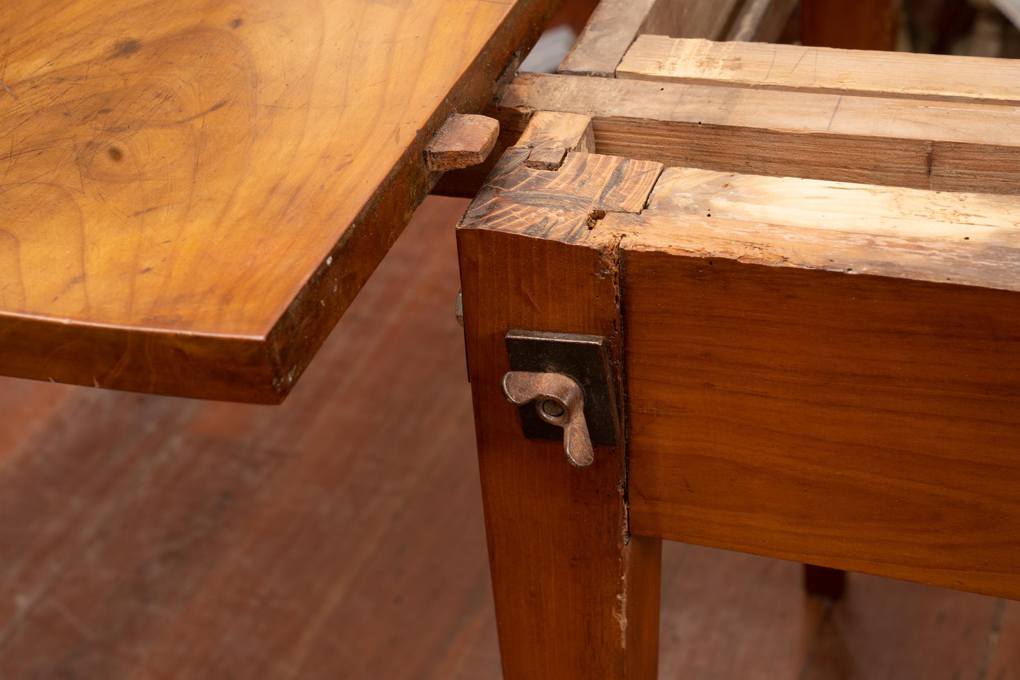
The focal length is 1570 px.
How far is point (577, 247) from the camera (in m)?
0.581
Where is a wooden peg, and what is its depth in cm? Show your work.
Pixel: (461, 142)
Edges: (426, 163), (498, 121)
Apparent size = √((498 − 426)² + (163 − 121)²) = 83 px
True size ≈ 3.3 cm
Distance from the camera = focal length × true size ÷ apparent size = 1570 × 3.3 ÷ 83 = 62.4 cm
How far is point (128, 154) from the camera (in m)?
0.601
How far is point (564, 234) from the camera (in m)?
0.586
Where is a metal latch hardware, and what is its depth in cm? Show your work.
Pixel: (563, 390)
Edges: (524, 331), (598, 446)
Apparent size = √((598 − 524)² + (446 − 331)²) = 137 px
True size ≈ 5.3 cm
Distance from the camera = focal length × true size ÷ apparent size = 1570 × 5.3 ÷ 137 = 60.7 cm
